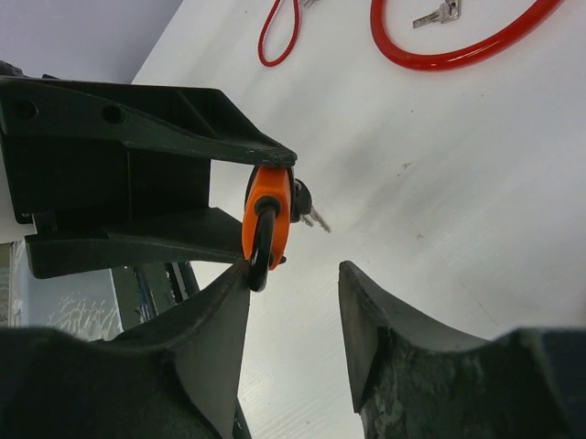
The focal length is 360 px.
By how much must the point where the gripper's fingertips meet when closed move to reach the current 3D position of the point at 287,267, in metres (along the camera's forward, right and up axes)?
(0.201, -0.007, -0.024)

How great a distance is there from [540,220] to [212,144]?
209 millimetres

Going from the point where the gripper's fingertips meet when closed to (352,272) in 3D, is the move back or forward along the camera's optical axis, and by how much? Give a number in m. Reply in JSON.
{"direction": "back", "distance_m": 0.024}

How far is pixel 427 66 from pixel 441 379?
11.97 inches

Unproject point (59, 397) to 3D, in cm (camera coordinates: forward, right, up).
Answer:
(3.3, -2.2, -1.6)

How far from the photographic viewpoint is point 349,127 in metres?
0.340

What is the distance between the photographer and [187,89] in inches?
7.34

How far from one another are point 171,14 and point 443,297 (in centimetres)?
73.7

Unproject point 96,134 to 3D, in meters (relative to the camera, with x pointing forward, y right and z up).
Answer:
(0.153, -0.086, 0.038)

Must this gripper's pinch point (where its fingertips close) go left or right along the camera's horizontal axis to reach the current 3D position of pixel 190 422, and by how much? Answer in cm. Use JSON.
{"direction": "left", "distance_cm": 2.0}

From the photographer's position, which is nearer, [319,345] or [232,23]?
[319,345]

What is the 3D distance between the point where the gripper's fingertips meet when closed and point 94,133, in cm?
10.3

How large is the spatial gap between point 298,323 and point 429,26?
11.33 inches

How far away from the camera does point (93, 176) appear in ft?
0.584

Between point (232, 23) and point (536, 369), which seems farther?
point (232, 23)

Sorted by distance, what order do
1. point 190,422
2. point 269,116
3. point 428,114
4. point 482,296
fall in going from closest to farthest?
point 190,422
point 482,296
point 428,114
point 269,116

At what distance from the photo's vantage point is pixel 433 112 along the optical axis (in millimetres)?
290

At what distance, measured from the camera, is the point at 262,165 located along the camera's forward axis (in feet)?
0.523

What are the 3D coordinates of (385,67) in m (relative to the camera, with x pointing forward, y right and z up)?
(0.329, 0.083, 0.145)

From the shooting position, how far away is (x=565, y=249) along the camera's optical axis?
21.7 centimetres

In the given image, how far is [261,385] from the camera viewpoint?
0.339 metres

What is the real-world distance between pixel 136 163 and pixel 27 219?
2.31 inches

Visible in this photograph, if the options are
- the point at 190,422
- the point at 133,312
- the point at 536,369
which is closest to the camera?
the point at 536,369

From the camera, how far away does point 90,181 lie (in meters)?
0.178

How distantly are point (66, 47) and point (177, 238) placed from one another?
2.310 feet

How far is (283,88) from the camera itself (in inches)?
16.24

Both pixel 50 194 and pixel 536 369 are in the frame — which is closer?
pixel 536 369
